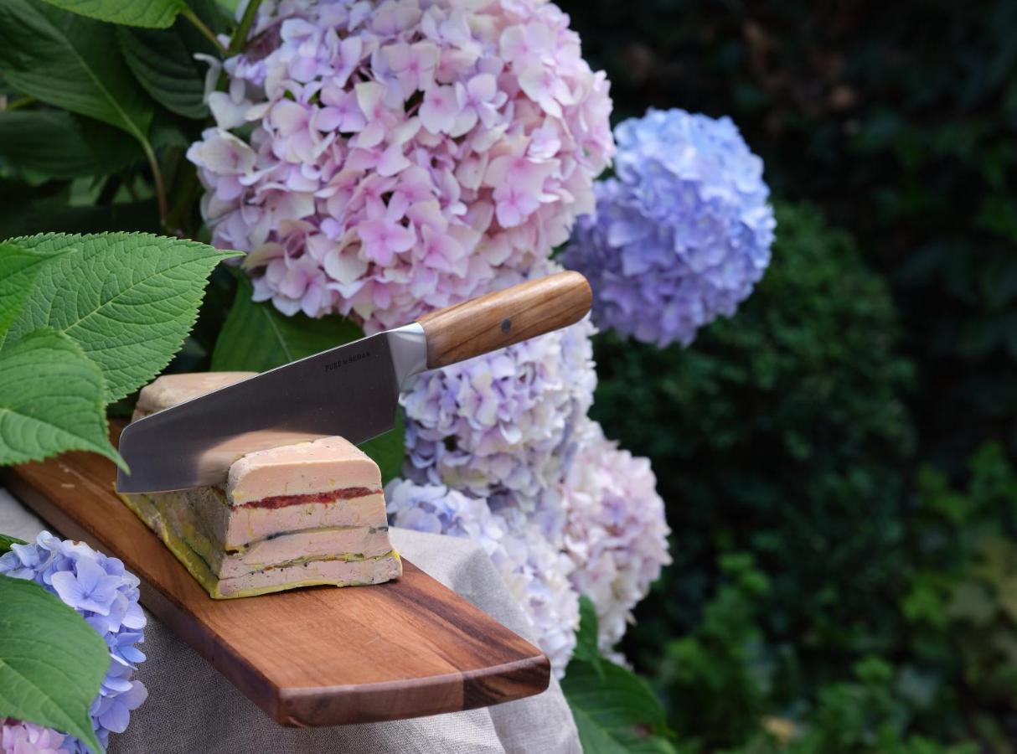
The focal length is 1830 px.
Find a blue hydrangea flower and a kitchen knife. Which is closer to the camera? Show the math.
Blue hydrangea flower: pixel (674, 227), depth ≈ 129.4 cm
Kitchen knife: pixel (337, 385), depth ≈ 99.3 cm
Comparison: 99.3 < 129.4
Closer: kitchen knife
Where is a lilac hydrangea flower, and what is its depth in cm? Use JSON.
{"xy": [502, 420], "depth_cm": 111.0}
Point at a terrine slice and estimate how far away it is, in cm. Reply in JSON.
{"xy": [272, 513], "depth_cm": 91.4}
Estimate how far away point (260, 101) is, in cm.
110.9
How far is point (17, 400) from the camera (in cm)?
79.6
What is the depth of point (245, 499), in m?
0.905
